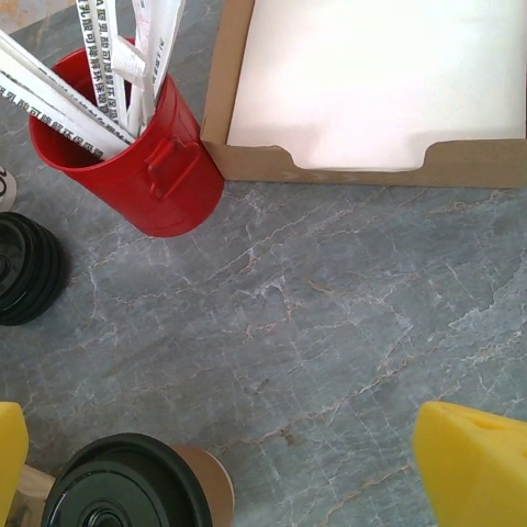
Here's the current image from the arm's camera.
Sideways distance, fingertips to the cardboard tray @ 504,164 in cm? Round it. right by 17
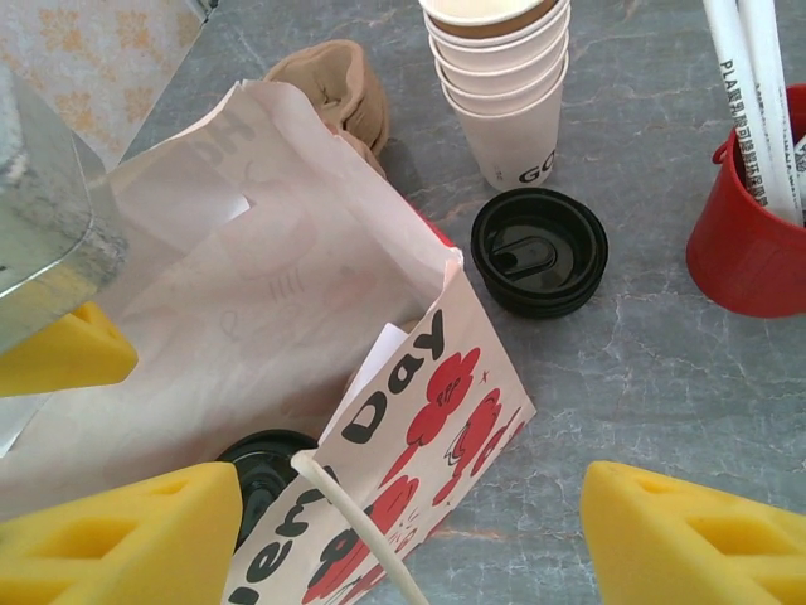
Sideways distance, fingertips to the red cup in cm? Round it. right by 20
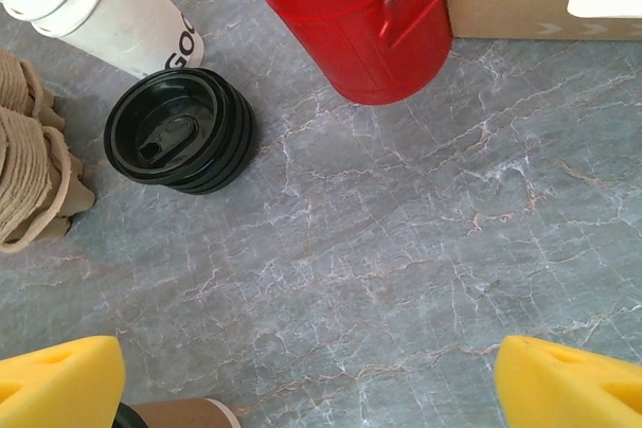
Sideways distance, fingertips to the red bucket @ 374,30 in cm? Round it. right by 3
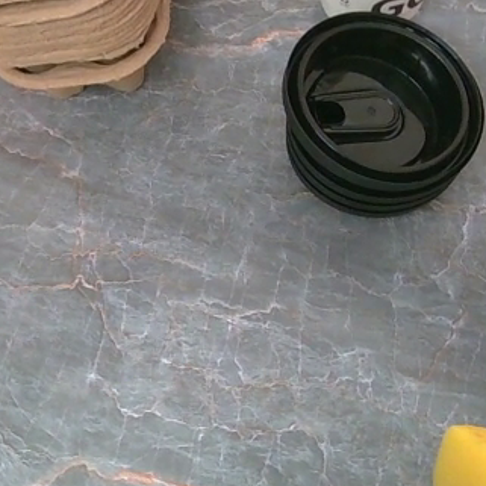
Sideways distance, fingertips to the black lid @ 383,103 in cm? Round it. right by 10
